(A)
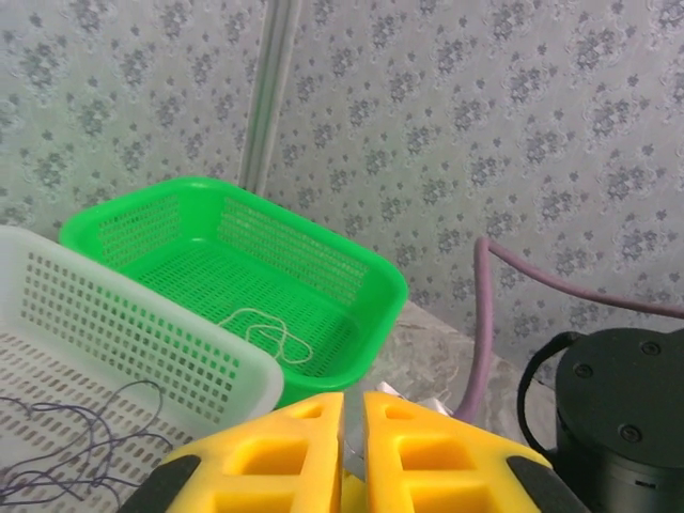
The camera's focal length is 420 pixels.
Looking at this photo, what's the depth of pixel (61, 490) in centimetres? 33.5
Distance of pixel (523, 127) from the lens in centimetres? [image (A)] 58.9
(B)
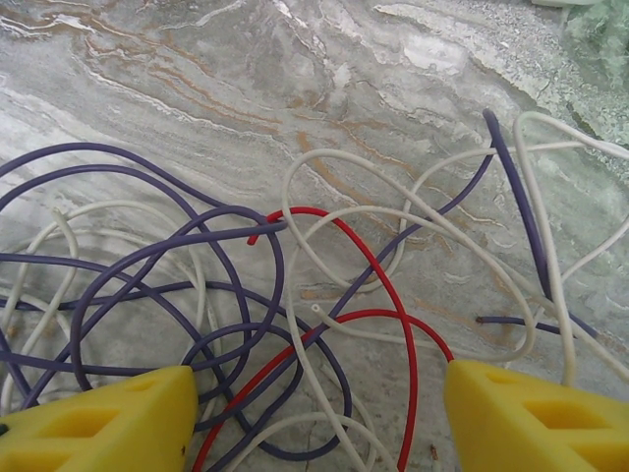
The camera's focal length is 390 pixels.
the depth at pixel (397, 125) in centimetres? 12.8
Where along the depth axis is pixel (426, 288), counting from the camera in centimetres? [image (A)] 75.6
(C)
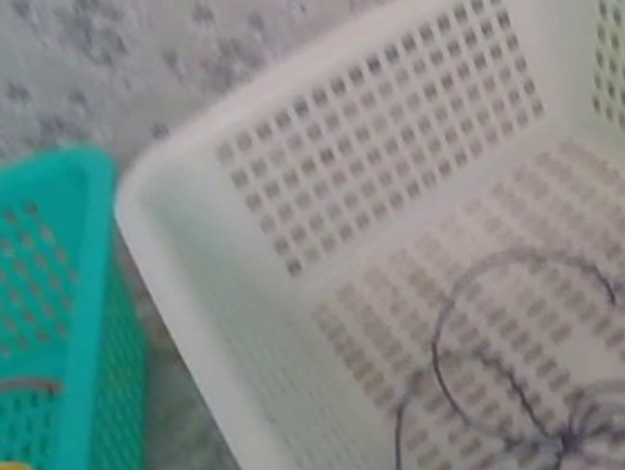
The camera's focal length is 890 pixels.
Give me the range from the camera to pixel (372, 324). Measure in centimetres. 43.2
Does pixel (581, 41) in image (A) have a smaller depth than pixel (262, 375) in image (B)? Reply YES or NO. NO
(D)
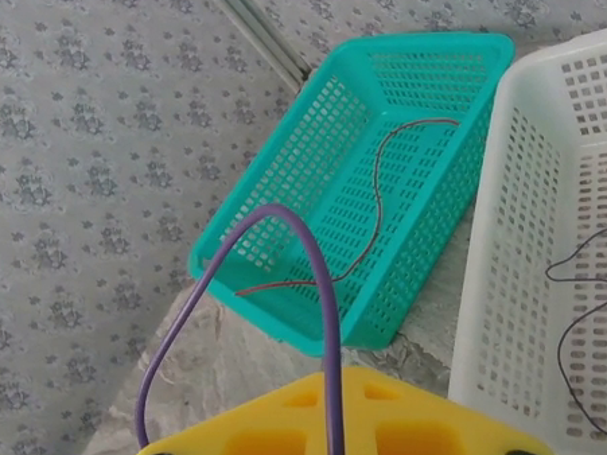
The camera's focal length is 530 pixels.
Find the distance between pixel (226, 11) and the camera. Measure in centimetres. 83.1
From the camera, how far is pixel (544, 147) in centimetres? 46.3
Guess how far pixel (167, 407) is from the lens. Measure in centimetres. 66.0
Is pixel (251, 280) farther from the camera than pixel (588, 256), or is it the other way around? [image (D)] pixel (251, 280)
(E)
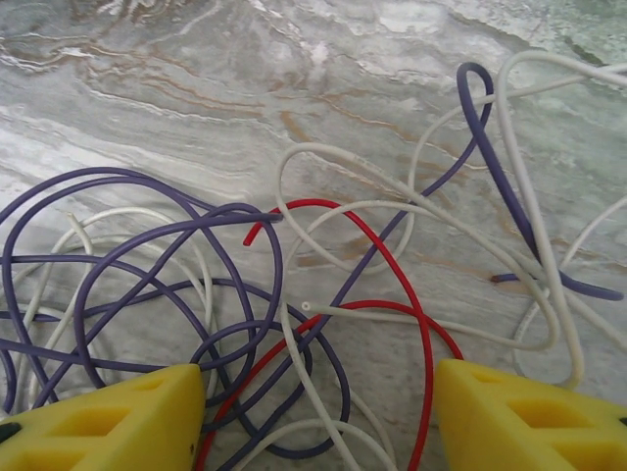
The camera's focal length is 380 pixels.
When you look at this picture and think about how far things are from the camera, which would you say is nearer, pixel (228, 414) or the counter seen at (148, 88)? pixel (228, 414)
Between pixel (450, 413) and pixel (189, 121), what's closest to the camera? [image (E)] pixel (450, 413)
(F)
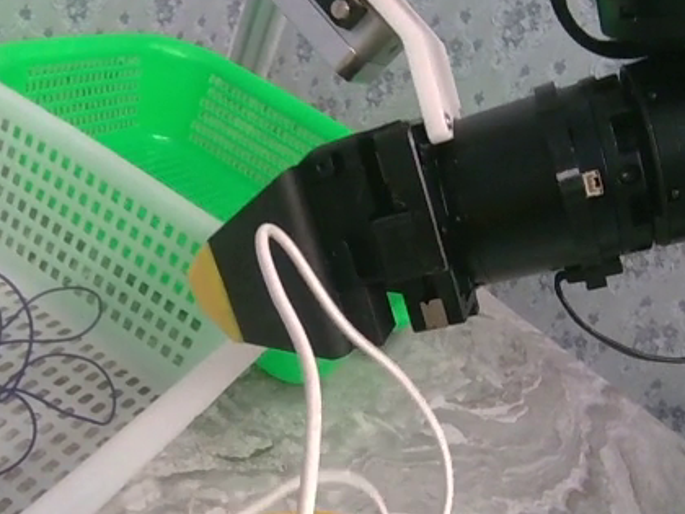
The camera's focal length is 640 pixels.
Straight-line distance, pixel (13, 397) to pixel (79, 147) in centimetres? 15.7
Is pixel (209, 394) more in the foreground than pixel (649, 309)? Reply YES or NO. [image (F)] YES
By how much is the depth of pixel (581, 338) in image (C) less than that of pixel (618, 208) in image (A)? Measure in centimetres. 18.0
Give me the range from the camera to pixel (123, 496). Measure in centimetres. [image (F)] 32.6
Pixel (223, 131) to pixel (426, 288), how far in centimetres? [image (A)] 46.5
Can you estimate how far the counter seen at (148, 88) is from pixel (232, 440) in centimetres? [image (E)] 11.1
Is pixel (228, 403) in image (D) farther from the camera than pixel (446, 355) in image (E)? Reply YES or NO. YES
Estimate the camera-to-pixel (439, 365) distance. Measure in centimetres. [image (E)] 9.0
